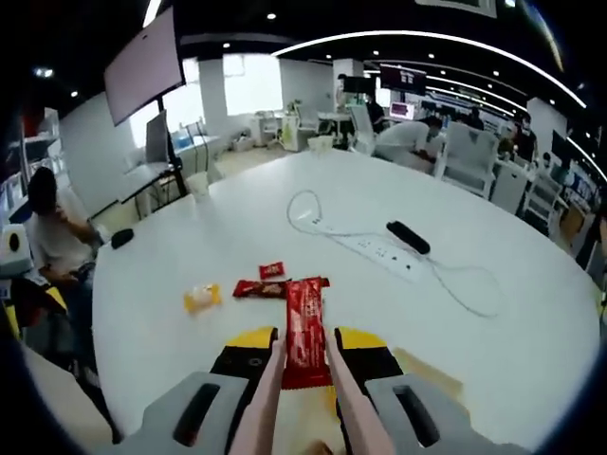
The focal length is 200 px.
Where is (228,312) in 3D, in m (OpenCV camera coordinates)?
(-0.123, 0.122, 0.283)

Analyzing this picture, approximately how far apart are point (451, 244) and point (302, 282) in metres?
0.414

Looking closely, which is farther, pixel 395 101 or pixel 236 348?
pixel 395 101

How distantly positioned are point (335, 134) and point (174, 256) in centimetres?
356.2

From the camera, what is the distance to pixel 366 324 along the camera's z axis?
0.853 ft

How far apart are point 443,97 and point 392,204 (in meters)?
6.161

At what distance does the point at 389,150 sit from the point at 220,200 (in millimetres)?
1568

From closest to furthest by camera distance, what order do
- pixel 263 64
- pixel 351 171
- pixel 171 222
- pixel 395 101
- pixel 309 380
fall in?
pixel 309 380
pixel 171 222
pixel 351 171
pixel 395 101
pixel 263 64

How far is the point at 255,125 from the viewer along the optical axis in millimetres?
4149

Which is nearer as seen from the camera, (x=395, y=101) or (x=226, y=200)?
(x=226, y=200)

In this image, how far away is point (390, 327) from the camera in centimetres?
25.1

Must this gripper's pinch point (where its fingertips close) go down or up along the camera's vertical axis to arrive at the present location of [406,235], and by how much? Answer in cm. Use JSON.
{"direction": "up", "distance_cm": 5.4}

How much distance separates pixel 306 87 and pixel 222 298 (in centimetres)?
639.4

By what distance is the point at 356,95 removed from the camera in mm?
3126

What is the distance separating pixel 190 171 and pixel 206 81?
3300 mm

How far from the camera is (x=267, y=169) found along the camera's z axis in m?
0.793

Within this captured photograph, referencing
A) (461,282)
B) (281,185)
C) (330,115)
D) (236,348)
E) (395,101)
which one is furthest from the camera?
(330,115)

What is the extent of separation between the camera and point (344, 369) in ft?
0.213

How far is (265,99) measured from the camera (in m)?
4.348

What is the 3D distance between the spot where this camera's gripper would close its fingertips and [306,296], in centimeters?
2.1

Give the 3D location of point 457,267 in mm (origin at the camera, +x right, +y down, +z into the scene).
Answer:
(311, 68, 325)

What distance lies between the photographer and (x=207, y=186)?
1.959 ft

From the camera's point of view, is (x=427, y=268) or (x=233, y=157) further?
(x=233, y=157)

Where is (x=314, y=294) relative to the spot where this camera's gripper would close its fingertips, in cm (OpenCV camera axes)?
(-0.5, -1.2, 1.5)

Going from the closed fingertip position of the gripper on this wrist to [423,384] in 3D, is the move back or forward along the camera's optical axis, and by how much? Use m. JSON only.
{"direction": "back", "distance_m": 0.082}

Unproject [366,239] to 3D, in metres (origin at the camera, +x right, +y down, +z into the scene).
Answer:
(0.126, 0.009, 0.411)

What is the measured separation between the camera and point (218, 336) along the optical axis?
249 mm
